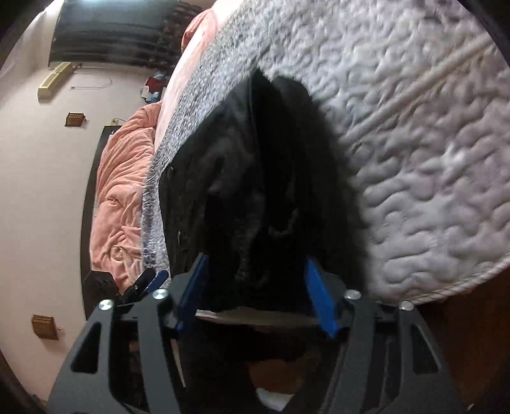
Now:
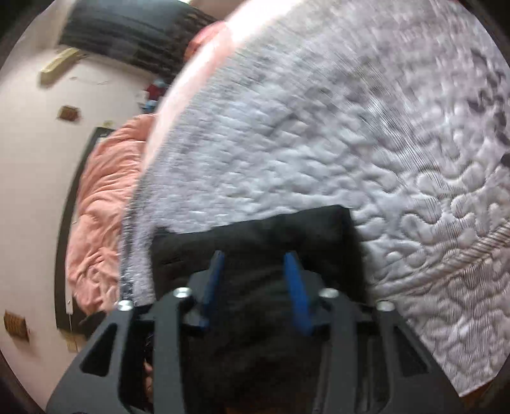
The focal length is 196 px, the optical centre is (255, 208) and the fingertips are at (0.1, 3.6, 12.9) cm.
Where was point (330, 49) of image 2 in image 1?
[287, 2]
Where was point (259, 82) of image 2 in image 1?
[240, 40]
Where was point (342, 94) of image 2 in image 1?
[295, 24]
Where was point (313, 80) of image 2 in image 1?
[275, 24]
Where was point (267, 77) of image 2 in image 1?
[245, 35]
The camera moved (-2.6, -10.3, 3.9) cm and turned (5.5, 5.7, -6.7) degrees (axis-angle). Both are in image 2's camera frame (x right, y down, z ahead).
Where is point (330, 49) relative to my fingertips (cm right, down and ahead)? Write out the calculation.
Match in image 1: (287, 2)
Lens distortion: too large to triangulate
Depth ≈ 16.5 cm
Right of the camera ≈ 9.1 cm
Down from the camera ≈ -19.3 cm
From the fingertips = (right, down, depth) - fingertips = (9.1, -19.3, 16.5) - (0.1, 3.6, 12.9) = (9.0, -22.9, 3.6) cm
Would the fingertips close on that exact spot? no
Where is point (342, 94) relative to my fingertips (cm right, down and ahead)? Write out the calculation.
Match in image 1: (295, 24)
Lens distortion: too large to triangulate
Depth ≈ 15.0 cm
Right of the camera ≈ 8.3 cm
Down from the camera ≈ -10.9 cm
From the fingertips = (right, down, depth) - fingertips = (8.3, -10.9, 15.0) - (0.1, 3.6, 12.9) = (8.2, -14.5, 2.1) cm
Would the fingertips close on that exact spot? no
